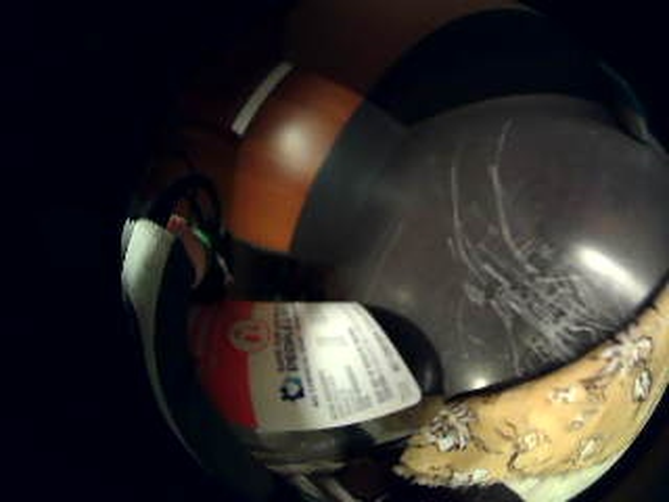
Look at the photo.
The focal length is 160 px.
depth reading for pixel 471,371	0.135 meters
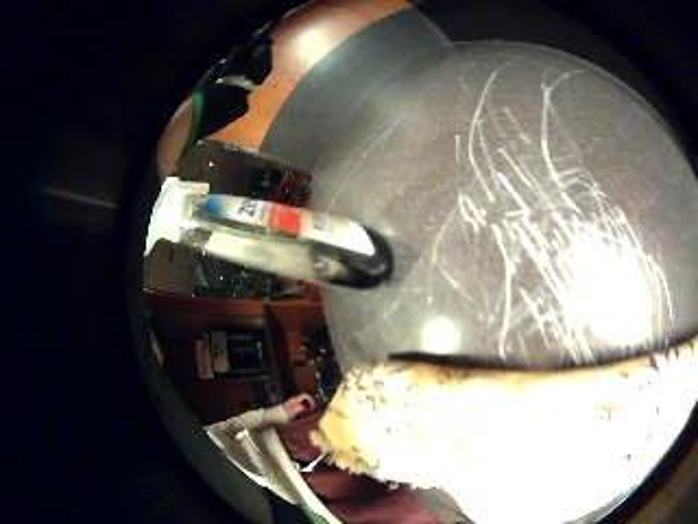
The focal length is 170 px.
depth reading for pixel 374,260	0.161 meters
